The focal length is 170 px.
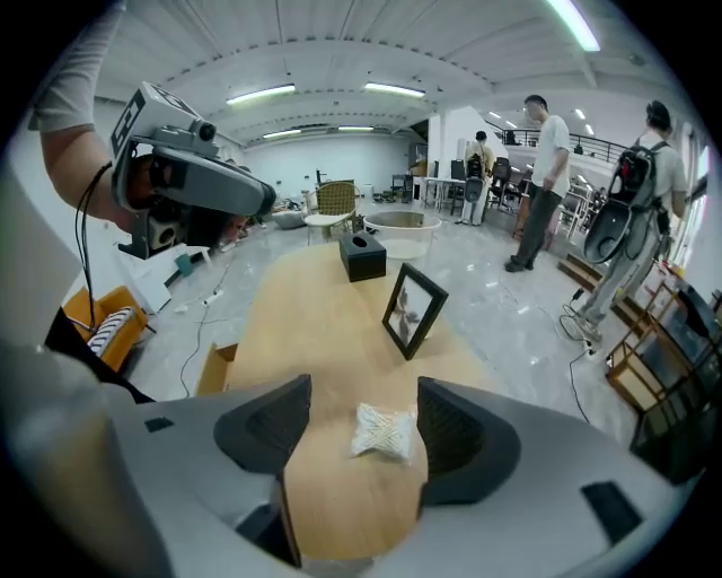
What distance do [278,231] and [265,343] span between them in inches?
125.63

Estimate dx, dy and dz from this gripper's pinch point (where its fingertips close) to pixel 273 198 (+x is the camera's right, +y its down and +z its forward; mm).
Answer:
(-59, -123, 2)

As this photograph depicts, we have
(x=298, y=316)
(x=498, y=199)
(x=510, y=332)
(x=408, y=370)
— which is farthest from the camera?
(x=498, y=199)

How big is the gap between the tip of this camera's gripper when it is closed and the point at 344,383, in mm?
208

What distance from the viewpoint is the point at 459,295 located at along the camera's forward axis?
3.902ft

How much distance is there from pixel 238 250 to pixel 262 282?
245.7cm

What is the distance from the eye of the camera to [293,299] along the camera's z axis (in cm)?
49.0

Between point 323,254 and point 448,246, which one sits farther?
point 448,246

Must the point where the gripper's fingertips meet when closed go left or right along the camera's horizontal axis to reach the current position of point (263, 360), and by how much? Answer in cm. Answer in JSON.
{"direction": "left", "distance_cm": 20.5}

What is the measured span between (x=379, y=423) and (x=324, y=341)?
20.3 centimetres

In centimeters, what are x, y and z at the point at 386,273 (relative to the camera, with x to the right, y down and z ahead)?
(8.4, -6.4, 57.4)

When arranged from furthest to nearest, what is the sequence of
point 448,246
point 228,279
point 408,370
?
point 448,246 → point 228,279 → point 408,370

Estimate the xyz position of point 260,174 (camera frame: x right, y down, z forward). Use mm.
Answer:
(-3506, -4077, 4635)

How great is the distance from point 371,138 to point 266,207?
6817mm

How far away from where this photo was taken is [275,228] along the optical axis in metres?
3.206

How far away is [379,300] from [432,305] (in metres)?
0.223

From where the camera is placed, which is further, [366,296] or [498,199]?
[498,199]

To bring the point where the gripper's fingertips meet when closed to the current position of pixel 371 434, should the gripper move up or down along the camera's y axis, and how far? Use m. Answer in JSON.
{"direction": "down", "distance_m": 0.147}

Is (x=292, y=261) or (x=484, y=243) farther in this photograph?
(x=484, y=243)

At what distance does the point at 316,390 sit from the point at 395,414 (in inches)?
5.55

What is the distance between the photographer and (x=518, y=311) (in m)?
0.992

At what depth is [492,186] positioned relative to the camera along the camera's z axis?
2.930m

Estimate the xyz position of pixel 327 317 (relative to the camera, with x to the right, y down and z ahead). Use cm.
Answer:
(-8.6, 6.4, 42.2)

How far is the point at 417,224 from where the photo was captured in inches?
55.99

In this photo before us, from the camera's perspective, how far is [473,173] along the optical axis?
86.91 inches

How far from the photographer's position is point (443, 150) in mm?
3384

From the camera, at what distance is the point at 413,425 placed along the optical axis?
0.698 feet
